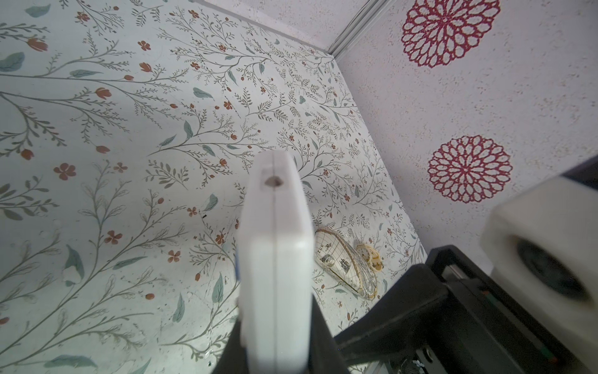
measured depth of pixel (463,178) (cm):
57
camera depth of pixel (345,334) (cm):
12
measured depth of pixel (148,289) (cm):
22
pixel (455,352)/pixel (509,131) farther from lens:
pixel (509,131)
lens-to-pixel (150,171) distance (cm):
26
